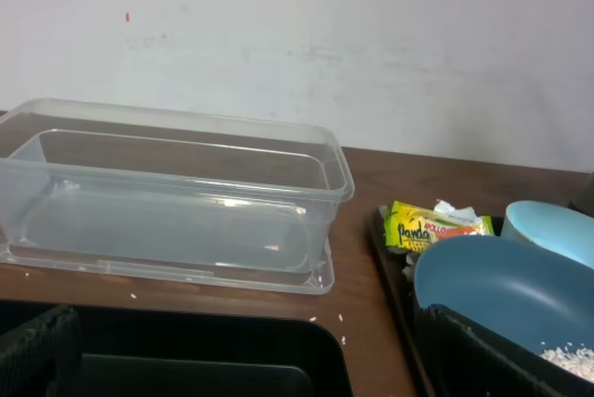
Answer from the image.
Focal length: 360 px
Straight-line distance, gripper fingertips to the snack wrapper located at 418,225? In cm, please. Use a full sentence. The gap from the gripper tips to the snack wrapper located at 418,225 is around 30.5 cm.
Straight-line distance, gripper fingertips to the black tray located at 154,352? In cm, please. Use a full sentence. The gap from the gripper tips to the black tray located at 154,352 is around 18.9 cm.
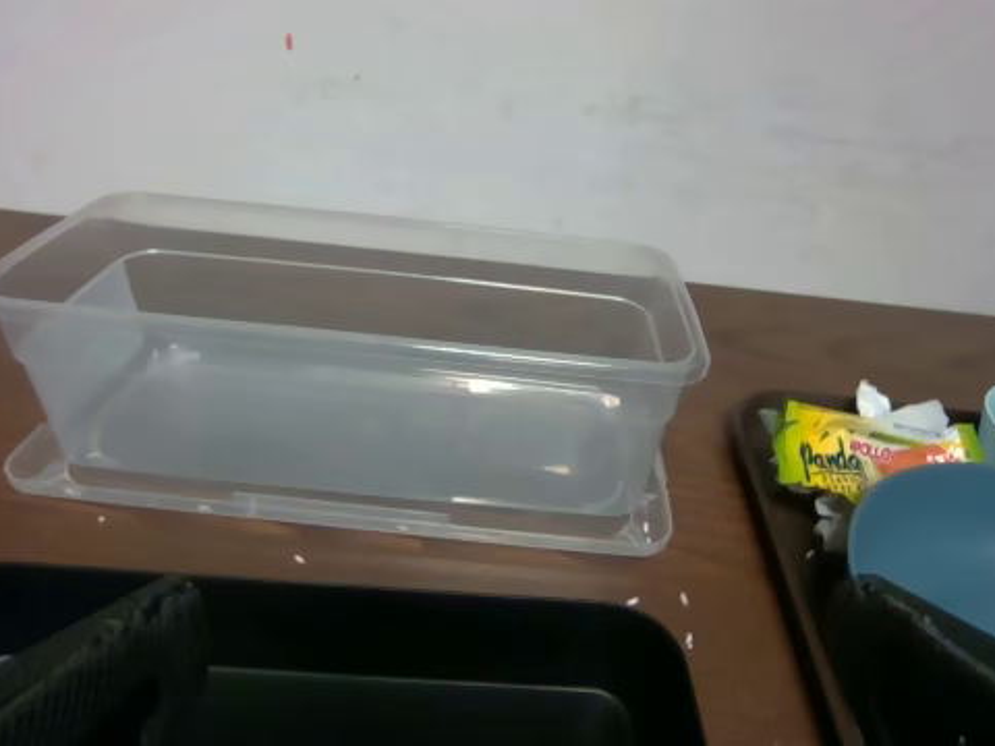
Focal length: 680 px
Straight-line distance, gripper fingertips to the snack wrapper located at 840,448? In cm, please. Use a full sentence. The gap from the gripper tips to the snack wrapper located at 840,448 is around 30.4 cm.
Straight-line distance, gripper fingertips to the black tray located at 343,664? In cm, please. Use a full sentence. The gap from the gripper tips to the black tray located at 343,664 is around 18.9 cm.
